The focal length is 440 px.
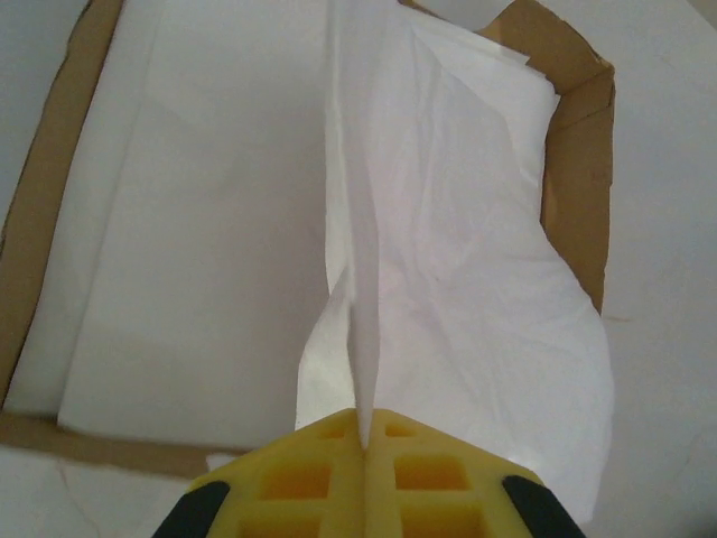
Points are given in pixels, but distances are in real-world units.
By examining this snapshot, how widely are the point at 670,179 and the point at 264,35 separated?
31.3 centimetres

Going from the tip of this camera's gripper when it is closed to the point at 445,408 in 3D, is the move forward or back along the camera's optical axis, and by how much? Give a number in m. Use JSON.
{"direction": "forward", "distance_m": 0.075}

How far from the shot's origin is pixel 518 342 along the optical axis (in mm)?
188

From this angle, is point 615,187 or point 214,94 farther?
point 615,187

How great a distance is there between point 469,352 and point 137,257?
13.1cm

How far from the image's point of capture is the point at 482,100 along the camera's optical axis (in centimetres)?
21.4

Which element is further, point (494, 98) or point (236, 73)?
point (494, 98)

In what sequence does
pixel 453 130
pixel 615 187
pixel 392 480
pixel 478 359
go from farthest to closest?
pixel 615 187 > pixel 453 130 > pixel 478 359 > pixel 392 480

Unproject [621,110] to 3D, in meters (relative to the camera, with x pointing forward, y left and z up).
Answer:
(0.312, -0.187, 0.113)

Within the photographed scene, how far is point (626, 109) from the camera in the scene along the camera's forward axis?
0.314 meters

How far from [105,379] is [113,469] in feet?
0.146

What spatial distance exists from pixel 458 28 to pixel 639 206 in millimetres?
193

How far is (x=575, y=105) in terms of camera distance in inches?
9.10

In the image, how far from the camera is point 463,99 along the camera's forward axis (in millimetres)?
208

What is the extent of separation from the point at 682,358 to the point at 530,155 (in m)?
0.203

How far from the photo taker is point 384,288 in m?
0.176

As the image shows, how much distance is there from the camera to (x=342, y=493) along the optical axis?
2.37 inches

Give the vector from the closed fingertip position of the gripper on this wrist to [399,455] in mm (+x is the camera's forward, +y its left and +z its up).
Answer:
(-23, -5, 5)

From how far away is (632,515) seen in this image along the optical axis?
27.1cm

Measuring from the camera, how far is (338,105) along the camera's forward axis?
0.594 ft

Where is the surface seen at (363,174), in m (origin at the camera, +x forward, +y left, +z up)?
(0.180, -0.002, 0.038)

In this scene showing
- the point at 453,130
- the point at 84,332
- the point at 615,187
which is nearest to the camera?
the point at 84,332

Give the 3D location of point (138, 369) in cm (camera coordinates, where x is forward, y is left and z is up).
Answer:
(14.2, 7.2, -3.3)

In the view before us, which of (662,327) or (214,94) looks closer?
(214,94)

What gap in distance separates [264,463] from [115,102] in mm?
135

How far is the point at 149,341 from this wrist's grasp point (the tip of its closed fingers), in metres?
0.088

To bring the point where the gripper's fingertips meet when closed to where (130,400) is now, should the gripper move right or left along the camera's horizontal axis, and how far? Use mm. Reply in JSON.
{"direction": "left", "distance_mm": 76}
